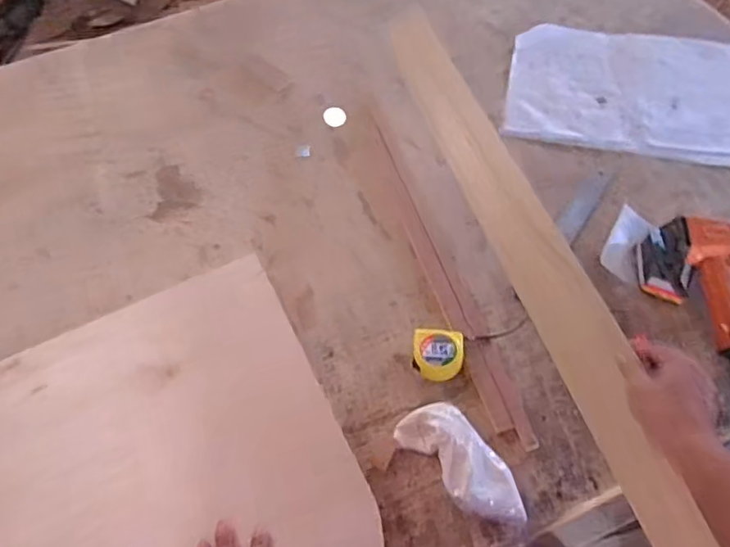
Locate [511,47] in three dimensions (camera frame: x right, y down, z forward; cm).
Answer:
(27.7, -42.8, 107.2)

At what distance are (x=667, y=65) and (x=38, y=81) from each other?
1.176 meters

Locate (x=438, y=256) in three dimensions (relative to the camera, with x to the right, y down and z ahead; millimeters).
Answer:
(111, -25, 853)

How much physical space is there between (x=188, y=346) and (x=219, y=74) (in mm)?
589

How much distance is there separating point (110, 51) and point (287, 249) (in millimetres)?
607

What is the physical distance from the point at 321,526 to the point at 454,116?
2.045 ft

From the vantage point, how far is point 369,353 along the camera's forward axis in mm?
786

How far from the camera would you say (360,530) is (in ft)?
2.142

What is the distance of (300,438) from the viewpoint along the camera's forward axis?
0.708 metres

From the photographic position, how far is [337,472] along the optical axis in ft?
2.261

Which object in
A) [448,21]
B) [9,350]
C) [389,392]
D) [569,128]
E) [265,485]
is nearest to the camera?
[265,485]

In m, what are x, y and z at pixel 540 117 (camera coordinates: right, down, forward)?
(0.302, -0.269, 0.978)

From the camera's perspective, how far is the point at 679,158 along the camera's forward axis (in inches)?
36.84

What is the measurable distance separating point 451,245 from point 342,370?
252 millimetres

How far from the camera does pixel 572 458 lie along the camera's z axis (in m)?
0.695

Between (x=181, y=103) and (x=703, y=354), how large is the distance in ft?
3.090

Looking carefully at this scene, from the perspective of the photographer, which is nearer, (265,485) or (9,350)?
(265,485)

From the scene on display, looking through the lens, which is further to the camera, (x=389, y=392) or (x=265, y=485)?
(x=389, y=392)

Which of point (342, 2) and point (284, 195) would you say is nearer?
point (284, 195)

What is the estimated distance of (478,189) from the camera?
0.806 m

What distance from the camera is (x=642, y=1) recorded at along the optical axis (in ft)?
3.637

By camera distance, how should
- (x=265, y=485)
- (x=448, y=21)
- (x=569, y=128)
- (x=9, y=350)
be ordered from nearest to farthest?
1. (x=265, y=485)
2. (x=9, y=350)
3. (x=569, y=128)
4. (x=448, y=21)

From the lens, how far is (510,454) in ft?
2.290
